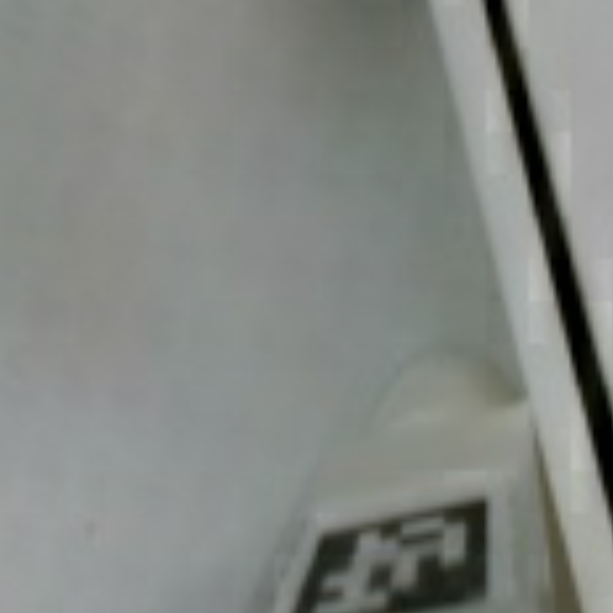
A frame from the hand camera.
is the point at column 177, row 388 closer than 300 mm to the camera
Yes
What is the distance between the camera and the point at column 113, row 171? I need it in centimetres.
15.0 cm
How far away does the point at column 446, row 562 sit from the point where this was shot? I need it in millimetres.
80 mm
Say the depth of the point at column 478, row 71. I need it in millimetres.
110 mm
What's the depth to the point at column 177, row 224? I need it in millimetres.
148 mm
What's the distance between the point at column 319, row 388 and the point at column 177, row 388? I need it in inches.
1.0 in
